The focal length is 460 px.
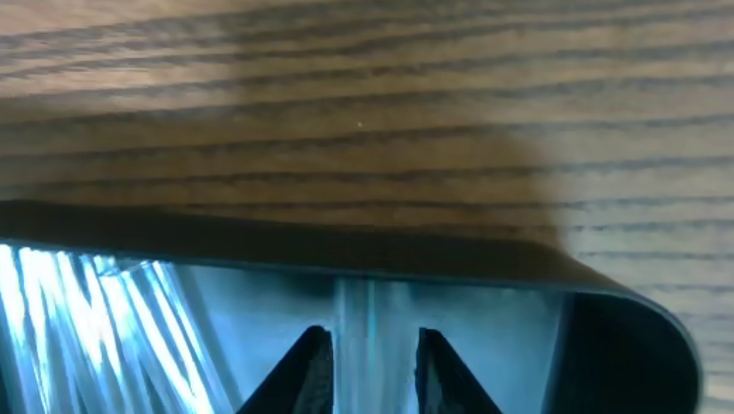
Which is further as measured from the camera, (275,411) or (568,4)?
(568,4)

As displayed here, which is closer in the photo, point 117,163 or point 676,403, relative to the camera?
point 676,403

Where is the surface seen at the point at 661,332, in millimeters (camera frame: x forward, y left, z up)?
(91, -60, -25)

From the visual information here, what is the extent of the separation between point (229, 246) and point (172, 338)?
2.11 inches

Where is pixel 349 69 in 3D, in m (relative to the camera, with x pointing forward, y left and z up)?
(0.117, 0.004, 0.035)

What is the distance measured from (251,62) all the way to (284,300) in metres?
0.065

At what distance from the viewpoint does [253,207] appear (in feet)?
0.421

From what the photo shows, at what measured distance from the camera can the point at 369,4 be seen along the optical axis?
0.114 meters

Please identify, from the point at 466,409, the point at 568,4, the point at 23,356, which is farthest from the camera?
the point at 23,356

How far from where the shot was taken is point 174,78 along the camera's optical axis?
122 mm

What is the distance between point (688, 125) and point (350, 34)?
0.289ft

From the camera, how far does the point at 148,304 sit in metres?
0.134

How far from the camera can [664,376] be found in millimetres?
91

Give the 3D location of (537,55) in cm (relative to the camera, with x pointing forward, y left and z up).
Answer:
(11.4, -4.2, 3.7)

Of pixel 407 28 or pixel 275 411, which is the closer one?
pixel 275 411

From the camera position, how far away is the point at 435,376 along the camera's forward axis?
79 millimetres

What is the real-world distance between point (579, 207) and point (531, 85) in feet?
0.114

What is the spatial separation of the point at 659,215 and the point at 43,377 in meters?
0.187

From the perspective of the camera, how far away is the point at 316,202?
12.7 cm

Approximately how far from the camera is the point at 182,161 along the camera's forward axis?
12.7 cm

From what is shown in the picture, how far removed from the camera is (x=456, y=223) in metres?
0.125

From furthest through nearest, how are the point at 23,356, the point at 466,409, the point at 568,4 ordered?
1. the point at 23,356
2. the point at 568,4
3. the point at 466,409
